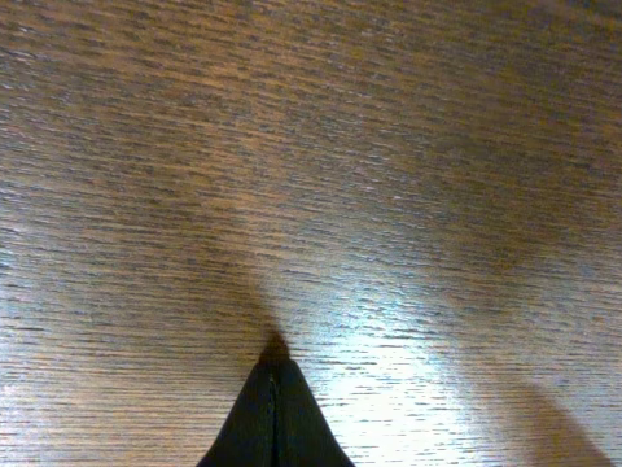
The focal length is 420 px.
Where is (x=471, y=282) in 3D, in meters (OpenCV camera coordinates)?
(0.036, 0.011, 0.098)

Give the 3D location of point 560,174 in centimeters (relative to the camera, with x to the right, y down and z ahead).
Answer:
(5.2, -1.2, 9.2)

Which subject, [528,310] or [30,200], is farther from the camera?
[528,310]

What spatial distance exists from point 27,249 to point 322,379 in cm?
6.8

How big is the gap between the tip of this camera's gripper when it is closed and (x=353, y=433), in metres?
0.030

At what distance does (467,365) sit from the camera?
0.108m

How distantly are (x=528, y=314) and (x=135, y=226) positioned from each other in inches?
3.64

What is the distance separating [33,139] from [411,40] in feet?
0.220

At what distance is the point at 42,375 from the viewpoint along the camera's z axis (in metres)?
0.084

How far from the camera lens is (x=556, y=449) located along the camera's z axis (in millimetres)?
129

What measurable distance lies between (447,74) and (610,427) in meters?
0.119

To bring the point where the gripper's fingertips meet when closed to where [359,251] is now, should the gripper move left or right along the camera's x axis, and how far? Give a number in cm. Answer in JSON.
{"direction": "right", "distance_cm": 1.8}

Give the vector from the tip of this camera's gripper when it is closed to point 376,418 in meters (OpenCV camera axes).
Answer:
(0.025, 0.013, 0.014)

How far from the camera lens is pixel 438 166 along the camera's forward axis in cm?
8.5

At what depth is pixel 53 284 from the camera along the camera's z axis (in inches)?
3.02

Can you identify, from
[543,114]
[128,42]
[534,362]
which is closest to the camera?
[128,42]

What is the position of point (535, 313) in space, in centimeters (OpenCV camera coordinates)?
(5.4, 1.9, 10.6)

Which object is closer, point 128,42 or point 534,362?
point 128,42

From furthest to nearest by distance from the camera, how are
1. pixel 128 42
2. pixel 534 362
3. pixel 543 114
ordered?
pixel 534 362
pixel 543 114
pixel 128 42

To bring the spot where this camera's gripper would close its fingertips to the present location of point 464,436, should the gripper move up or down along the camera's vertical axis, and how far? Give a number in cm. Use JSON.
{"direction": "down", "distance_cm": 2.2}

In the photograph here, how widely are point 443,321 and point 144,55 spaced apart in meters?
0.083

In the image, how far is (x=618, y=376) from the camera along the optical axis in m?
0.122

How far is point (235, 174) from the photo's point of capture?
77 millimetres

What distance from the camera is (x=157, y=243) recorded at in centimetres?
7.8

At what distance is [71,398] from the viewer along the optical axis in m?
0.087

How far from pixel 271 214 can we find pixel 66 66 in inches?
1.67
